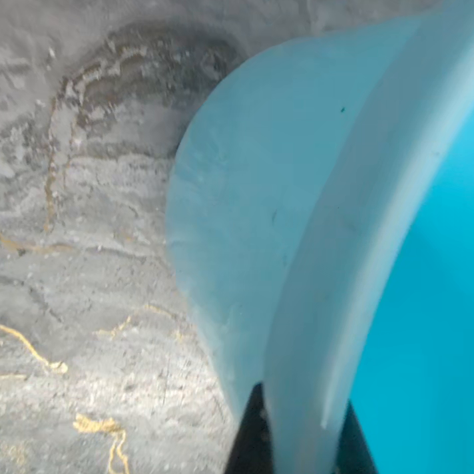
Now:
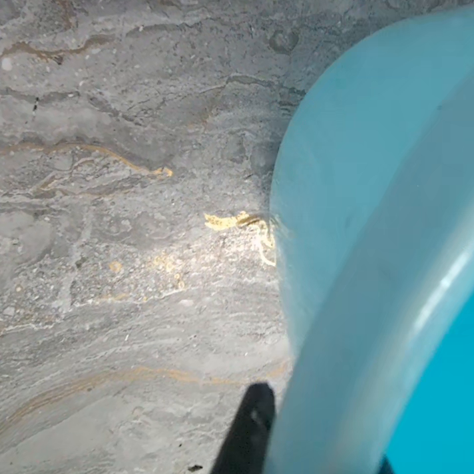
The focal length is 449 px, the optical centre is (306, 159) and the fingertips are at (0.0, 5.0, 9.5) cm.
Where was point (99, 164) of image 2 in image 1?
[7, 347]
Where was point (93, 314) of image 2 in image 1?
out of view
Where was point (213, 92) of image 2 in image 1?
[131, 311]
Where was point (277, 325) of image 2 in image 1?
out of view
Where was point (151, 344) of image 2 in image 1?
out of view
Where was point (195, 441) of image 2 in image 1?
out of view
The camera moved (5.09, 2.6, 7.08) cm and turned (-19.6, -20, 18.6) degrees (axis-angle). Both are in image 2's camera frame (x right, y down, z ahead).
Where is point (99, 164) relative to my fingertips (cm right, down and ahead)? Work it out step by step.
Match in image 1: (7, 347)
Lens distortion: small
With the camera's turn undone = (7, 347) rotated by (19.6, 20, -18.6) degrees = (247, 217)
Parallax in x = 247 - 99 = 148 px
Pixels from centre = 247 - 306 = -59 px
Depth = (focal length × move right - pixels from centre × move ahead) / parallax = (449 × 5.09 - (-59) × 7.08) / 148 = (2285.41 - (-417.72)) / 148 = 2703.13 / 148 = 18.3 cm
Right of the camera = (x - centre x) × depth / focal length = (99 - 306) × 18.3 / 449 = -8.4 cm
Down from the camera = (y - centre y) × depth / focal length = (164 - 159) × 18.3 / 449 = 0.2 cm
Offset = (right, down, depth) - fingertips = (-8.4, 0.2, 18.3) - (0.0, 5.0, 9.5) = (-8.4, -4.8, 8.8) cm
Between the fingers? no
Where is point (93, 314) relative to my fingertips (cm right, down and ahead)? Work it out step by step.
Match in image 1: out of view, so can't triangulate
Estimated depth ≈ 21.2 cm
Right of the camera ≈ -10.0 cm
Down from the camera ≈ 6.9 cm
Offset = (right, down, depth) - fingertips = (-10.0, 6.9, 21.2) - (0.0, 5.0, 9.5) = (-10.0, 1.9, 11.7) cm
Between the fingers? no
